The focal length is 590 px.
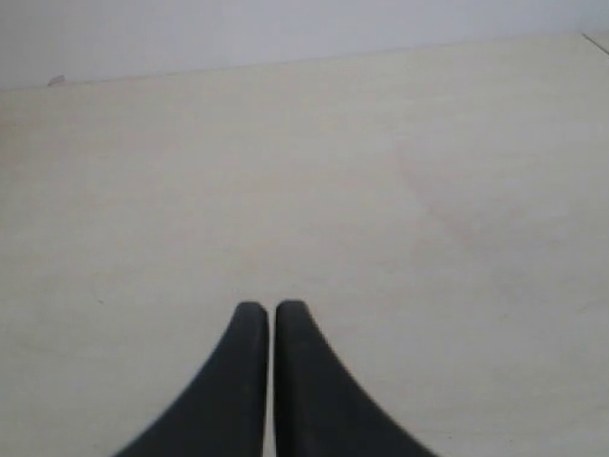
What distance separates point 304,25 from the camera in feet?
2.118

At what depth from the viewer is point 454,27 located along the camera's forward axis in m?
0.665

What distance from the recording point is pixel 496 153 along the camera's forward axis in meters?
0.492

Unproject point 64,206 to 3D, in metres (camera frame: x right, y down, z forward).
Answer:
(-0.192, -0.017, 0.469)

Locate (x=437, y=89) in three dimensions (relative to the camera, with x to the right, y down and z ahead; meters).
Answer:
(0.131, -0.138, 0.589)

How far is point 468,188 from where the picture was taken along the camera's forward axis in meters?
0.455

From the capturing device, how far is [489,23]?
2.190 feet

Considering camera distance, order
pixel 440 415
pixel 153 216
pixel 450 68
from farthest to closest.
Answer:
pixel 450 68, pixel 153 216, pixel 440 415

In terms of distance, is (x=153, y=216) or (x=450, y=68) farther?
(x=450, y=68)

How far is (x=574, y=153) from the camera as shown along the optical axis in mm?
485

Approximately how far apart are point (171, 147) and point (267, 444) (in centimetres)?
45.4

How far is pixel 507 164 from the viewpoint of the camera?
0.478m

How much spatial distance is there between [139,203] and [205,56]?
0.259 m

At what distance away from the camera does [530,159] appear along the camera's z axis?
48.1 centimetres

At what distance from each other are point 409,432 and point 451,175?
22.9cm

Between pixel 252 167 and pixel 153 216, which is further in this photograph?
pixel 252 167

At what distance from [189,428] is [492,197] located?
40.4 cm

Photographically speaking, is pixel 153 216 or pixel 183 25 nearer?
pixel 153 216

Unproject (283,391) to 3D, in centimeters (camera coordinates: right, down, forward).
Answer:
(-0.3, 2.5, 9.3)

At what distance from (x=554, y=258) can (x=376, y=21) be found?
14.46 inches

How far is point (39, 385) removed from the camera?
33.5 cm

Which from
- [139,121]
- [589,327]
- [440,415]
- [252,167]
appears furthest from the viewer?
[139,121]

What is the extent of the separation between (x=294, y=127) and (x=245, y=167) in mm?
77
